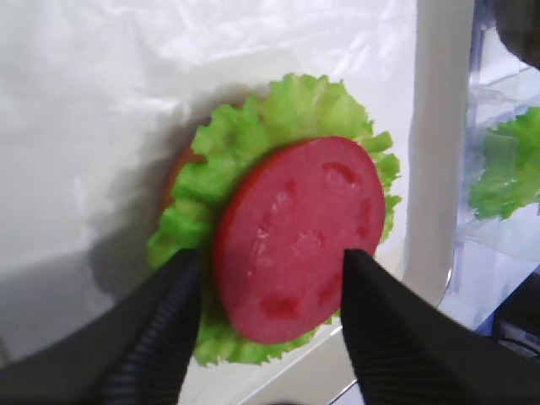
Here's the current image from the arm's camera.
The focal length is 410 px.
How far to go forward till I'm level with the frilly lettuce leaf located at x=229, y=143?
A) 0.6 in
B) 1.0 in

B

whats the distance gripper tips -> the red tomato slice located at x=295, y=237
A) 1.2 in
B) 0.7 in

A

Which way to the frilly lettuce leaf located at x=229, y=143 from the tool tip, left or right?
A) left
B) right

A

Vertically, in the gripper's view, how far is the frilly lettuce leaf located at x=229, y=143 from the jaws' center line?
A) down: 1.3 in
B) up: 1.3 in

B

